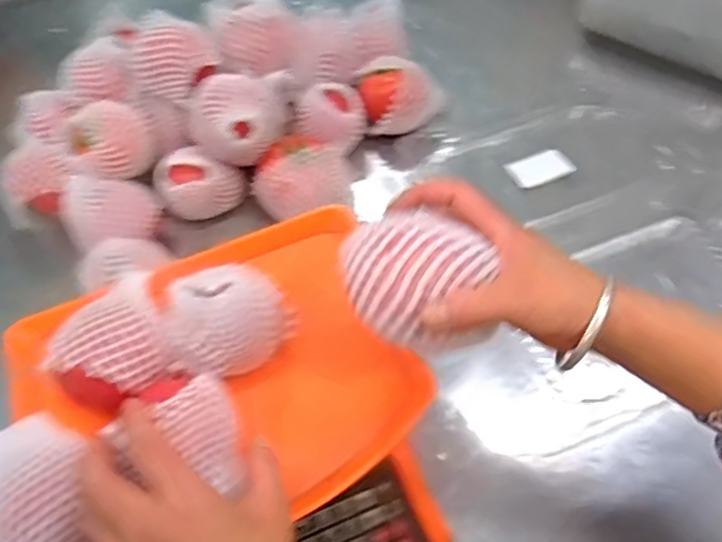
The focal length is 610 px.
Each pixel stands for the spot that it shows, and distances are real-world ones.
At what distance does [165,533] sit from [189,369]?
13.6 cm

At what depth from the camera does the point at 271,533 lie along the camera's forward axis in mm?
325

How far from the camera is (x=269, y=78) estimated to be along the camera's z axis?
641 millimetres

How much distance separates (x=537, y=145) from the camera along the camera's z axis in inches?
27.53

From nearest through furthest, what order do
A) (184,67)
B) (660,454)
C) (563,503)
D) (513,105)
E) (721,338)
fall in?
(721,338) < (660,454) < (563,503) < (184,67) < (513,105)

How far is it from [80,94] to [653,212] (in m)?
0.618

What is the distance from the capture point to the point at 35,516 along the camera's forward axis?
35.1 centimetres

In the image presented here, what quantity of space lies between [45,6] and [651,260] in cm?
85.6

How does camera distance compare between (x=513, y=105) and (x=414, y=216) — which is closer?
(x=414, y=216)

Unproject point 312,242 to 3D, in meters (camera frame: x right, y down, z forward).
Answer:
(-0.042, -0.025, 0.535)

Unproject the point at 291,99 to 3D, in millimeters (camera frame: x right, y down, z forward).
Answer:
(-77, -190, 680)

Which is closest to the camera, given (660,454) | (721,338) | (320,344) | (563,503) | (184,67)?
(721,338)

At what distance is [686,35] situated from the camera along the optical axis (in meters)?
0.685

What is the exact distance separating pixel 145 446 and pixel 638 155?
1.908ft

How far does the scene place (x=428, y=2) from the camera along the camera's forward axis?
85.8cm

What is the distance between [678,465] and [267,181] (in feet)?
1.485

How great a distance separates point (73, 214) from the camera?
0.612 metres

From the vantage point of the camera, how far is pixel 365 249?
348mm

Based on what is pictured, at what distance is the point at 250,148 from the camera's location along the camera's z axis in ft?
1.971

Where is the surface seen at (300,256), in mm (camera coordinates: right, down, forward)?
(-53, -13, 538)

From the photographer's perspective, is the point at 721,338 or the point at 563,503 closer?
the point at 721,338

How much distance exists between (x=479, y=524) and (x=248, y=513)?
312 mm

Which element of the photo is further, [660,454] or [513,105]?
[513,105]
